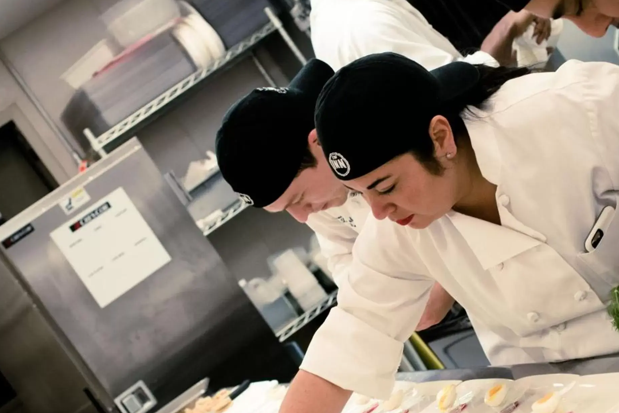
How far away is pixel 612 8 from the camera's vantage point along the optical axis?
3.53 ft

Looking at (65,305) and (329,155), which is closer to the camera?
(329,155)

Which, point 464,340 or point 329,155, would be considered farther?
point 464,340

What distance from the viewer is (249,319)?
434 centimetres

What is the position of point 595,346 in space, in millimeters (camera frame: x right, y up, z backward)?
(546, -267, -1662)

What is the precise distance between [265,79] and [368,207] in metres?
2.92

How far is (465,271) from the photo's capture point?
73.3 inches

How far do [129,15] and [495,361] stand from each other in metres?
3.79

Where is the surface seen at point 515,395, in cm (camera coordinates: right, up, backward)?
(37, -34, -156)

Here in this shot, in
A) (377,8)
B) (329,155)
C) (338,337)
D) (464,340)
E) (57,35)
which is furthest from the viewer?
(57,35)

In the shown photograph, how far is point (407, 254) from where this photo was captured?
6.35 feet

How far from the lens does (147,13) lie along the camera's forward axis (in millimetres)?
5218

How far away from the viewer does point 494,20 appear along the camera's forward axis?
3.31 meters

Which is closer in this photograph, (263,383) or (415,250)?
(415,250)

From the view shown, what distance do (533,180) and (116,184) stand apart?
298 cm

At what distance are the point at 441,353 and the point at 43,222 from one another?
1.96 meters

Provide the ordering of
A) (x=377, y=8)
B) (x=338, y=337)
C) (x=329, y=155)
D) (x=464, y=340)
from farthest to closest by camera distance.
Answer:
(x=464, y=340) → (x=377, y=8) → (x=338, y=337) → (x=329, y=155)

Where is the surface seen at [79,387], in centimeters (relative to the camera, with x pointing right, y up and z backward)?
(-119, -94, -467)

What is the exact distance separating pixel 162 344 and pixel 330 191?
2218mm

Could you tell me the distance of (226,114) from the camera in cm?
223

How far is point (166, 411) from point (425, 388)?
2004mm

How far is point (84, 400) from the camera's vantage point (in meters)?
4.74

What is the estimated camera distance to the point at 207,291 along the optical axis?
4321mm
